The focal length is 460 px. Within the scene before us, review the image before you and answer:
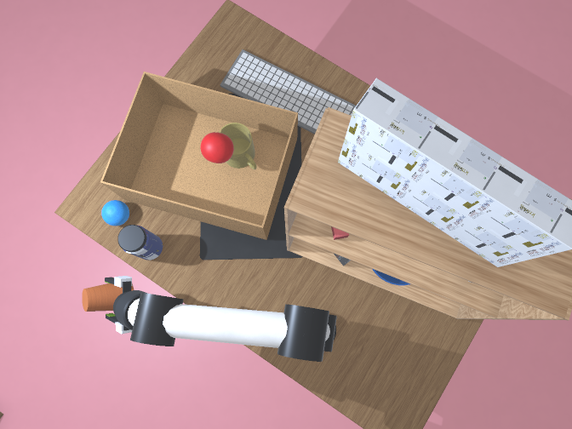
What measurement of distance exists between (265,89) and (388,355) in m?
0.80

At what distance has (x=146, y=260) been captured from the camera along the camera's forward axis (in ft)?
4.03

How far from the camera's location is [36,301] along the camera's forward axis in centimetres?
185.6

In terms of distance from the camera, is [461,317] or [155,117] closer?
[461,317]

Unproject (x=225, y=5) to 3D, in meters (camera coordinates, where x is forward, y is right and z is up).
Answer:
(1.395, -0.181, 0.631)

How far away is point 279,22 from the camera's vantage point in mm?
2119

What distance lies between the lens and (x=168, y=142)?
1.30 meters

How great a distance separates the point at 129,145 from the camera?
3.895 feet

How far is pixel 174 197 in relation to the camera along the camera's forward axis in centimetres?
126.2

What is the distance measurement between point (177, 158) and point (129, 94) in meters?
0.93

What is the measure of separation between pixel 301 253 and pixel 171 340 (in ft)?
1.62

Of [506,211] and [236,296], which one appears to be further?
[236,296]

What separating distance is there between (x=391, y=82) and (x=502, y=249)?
5.074 feet

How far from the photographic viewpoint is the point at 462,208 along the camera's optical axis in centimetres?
61.5

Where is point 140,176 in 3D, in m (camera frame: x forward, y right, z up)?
(1.275, -0.397, 0.104)

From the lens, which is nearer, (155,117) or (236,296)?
(236,296)

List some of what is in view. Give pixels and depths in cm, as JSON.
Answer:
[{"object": "ball", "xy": [115, 213], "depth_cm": 119.1}, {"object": "jar", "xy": [140, 242], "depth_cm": 109.0}, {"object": "mug", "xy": [240, 145], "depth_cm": 128.7}, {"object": "box", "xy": [456, 181], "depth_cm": 56.2}]

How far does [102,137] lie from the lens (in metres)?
2.00
